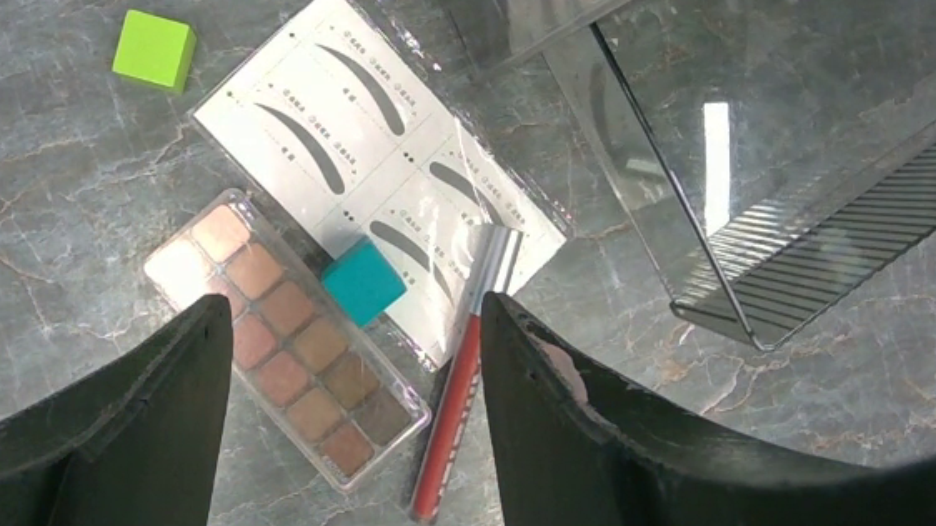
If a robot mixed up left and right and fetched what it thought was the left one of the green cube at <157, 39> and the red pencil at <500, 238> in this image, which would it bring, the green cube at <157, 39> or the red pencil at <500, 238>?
the red pencil

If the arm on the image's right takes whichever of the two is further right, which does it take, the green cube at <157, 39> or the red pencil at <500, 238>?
the red pencil

